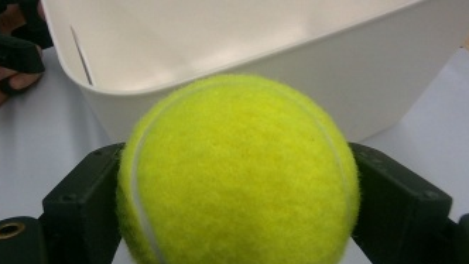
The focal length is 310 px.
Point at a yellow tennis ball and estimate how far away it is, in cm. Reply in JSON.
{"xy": [239, 194], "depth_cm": 7.1}
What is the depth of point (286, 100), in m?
0.082
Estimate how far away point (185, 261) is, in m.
0.074
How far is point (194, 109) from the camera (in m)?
0.079
